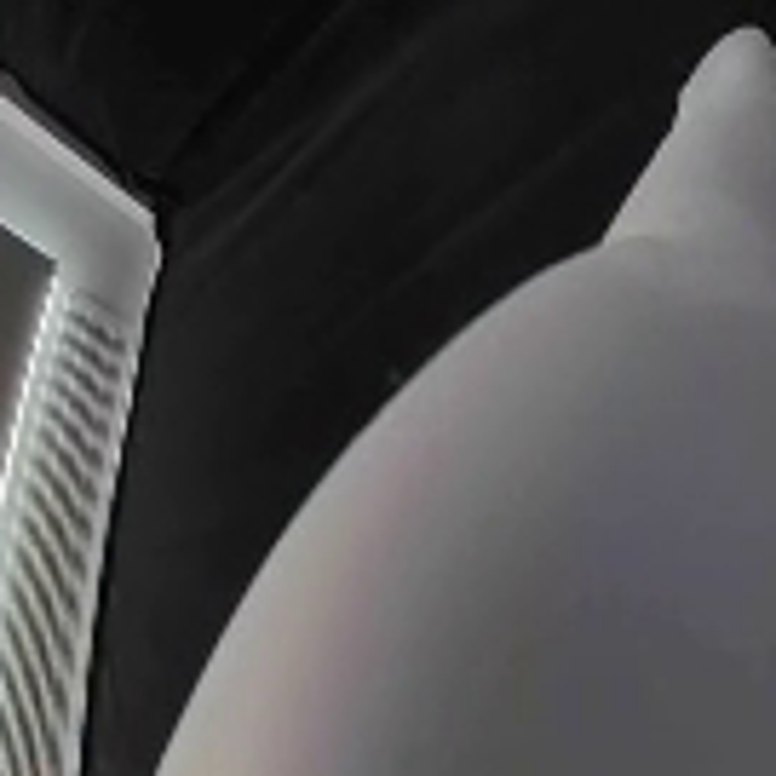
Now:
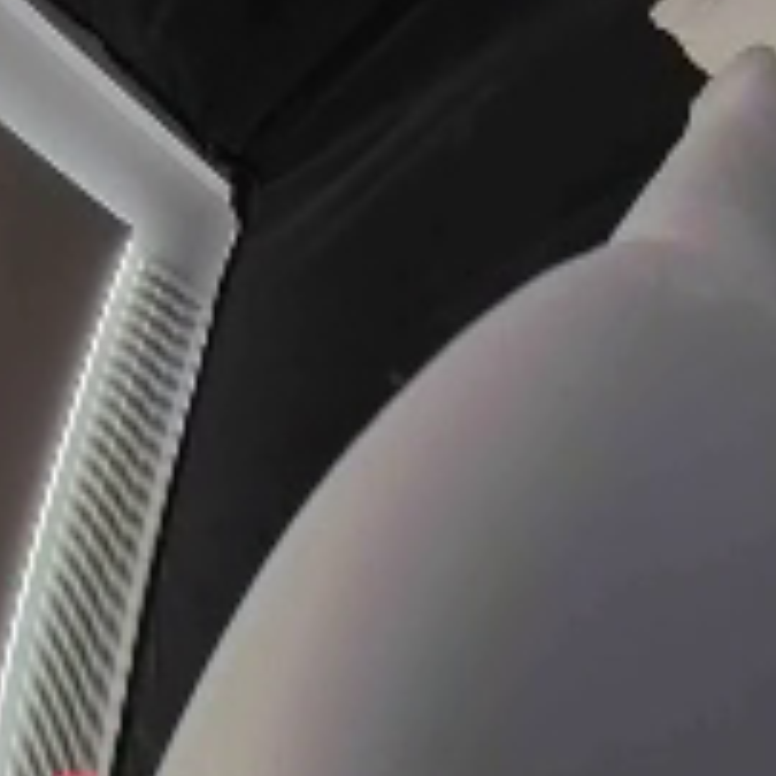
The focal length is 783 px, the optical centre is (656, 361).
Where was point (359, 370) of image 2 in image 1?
[293, 373]
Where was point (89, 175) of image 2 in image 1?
[11, 214]
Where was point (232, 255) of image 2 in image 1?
[157, 282]
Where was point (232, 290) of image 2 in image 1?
[160, 317]
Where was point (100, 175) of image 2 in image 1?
[23, 213]
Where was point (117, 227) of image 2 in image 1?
[42, 263]
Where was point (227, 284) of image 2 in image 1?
[154, 311]
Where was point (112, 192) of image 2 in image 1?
[35, 229]
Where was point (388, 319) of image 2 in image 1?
[318, 320]
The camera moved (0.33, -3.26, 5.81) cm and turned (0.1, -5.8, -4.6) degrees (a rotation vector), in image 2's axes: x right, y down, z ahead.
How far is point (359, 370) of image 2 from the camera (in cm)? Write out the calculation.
In image 1: (293, 373)
Lens distortion: too large to triangulate
Depth by eye ≈ 105.6 cm
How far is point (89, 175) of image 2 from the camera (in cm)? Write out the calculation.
In image 1: (11, 214)
Lens distortion: too large to triangulate
Depth by eye ≈ 127.8 cm
